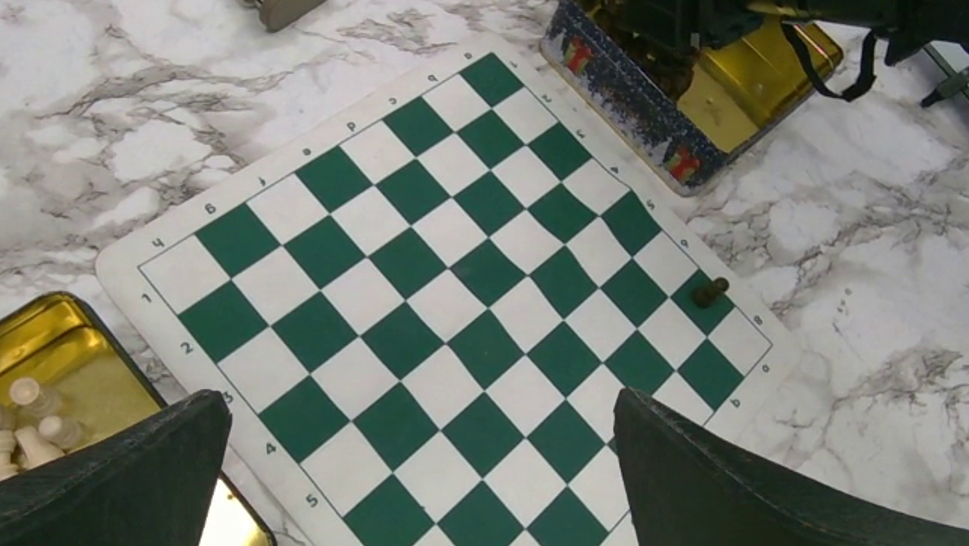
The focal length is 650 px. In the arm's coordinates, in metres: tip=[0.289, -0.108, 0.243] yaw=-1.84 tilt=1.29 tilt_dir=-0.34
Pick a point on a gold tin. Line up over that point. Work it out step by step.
Gold tin: at (51, 343)
Spot straight below the gripper: (346, 519)
Error right in the picture ≈ -0.160 m
Error up in the picture ≈ 0.085 m
Picture right, in the arm's axes = (cos(yaw), sin(yaw)) = (cos(-1.84), sin(-1.84)) = (-0.266, -0.964)
Picture up, in the arm's axes = (-sin(yaw), cos(yaw)) = (0.964, -0.266)
Move = error right × picture right + error up × picture up = -0.160 × (-0.266, -0.964) + 0.085 × (0.964, -0.266) = (0.124, 0.132) m
New position = tip + move = (0.289, -0.108) + (0.124, 0.132) = (0.413, 0.024) m
Length of the move = √(0.124² + 0.132²) = 0.181 m
Lined up before moving (within 0.02 m)? 0.181 ≥ 0.02, so no
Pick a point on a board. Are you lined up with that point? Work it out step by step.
Board: at (419, 290)
Spot straight below the gripper: (346, 519)
Error right in the picture ≈ 0.038 m
Error up in the picture ≈ 0.138 m
Picture right, in the arm's axes = (cos(yaw), sin(yaw)) = (cos(-1.84), sin(-1.84)) = (-0.266, -0.964)
Picture up, in the arm's axes = (-sin(yaw), cos(yaw)) = (0.964, -0.266)
Move = error right × picture right + error up × picture up = 0.038 × (-0.266, -0.964) + 0.138 × (0.964, -0.266) = (0.123, -0.073) m
New position = tip + move = (0.289, -0.108) + (0.123, -0.073) = (0.412, -0.181) m
Length of the move = √(0.123² + (-0.073)²) = 0.143 m
Lined up (within 0.02 m)? 0.143 ≥ 0.02, so no
